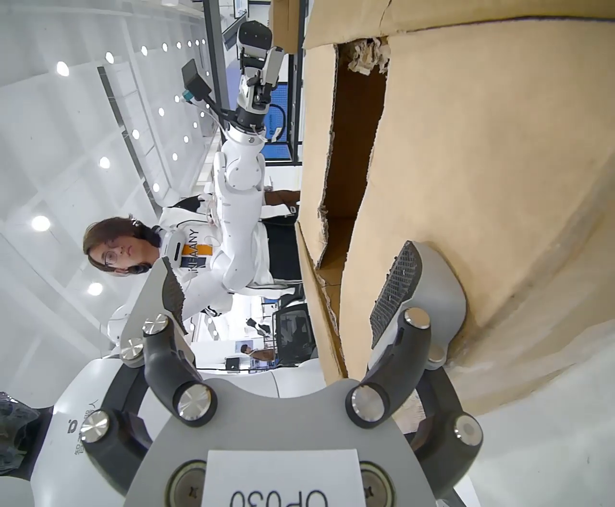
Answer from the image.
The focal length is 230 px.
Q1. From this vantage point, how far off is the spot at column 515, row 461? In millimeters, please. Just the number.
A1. 179

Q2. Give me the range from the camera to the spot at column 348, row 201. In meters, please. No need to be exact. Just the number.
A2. 0.33

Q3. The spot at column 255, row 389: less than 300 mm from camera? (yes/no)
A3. no

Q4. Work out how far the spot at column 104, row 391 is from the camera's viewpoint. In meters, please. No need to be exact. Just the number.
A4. 0.37

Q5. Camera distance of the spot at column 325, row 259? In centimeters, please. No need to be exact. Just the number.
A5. 30

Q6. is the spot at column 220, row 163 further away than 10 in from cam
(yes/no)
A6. yes

